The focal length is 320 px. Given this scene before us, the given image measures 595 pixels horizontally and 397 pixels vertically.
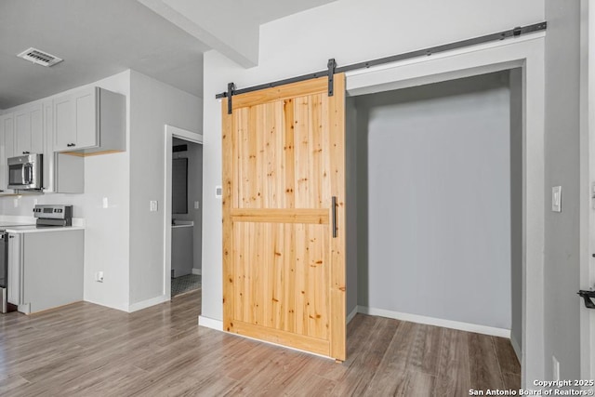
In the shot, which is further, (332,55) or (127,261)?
(127,261)

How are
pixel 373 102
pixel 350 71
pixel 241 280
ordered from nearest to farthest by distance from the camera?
pixel 350 71 → pixel 241 280 → pixel 373 102

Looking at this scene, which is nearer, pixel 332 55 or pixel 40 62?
pixel 332 55

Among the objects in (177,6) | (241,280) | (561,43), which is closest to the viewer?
(561,43)

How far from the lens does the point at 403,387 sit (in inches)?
78.0

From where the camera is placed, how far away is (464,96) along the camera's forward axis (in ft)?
9.41

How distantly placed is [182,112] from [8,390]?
3146mm

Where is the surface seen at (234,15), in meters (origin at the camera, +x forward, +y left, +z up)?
(2.42, 0.48, 1.40)

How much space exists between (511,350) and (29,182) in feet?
17.2

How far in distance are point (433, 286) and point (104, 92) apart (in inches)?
153

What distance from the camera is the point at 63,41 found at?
9.04ft

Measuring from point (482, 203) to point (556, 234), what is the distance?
1329 millimetres

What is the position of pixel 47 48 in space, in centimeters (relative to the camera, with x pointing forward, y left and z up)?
(288, 228, 137)

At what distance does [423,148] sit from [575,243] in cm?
188

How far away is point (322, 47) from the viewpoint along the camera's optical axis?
7.95ft

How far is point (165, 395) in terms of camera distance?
1894 mm

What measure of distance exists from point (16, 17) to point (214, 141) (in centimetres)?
169

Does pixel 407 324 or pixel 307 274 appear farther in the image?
pixel 407 324

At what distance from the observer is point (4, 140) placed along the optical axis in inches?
170

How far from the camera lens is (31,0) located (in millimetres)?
2195

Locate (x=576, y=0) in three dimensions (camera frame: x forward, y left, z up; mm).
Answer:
(1317, -1167, 828)

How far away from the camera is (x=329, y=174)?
2332mm

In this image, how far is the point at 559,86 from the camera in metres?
1.53
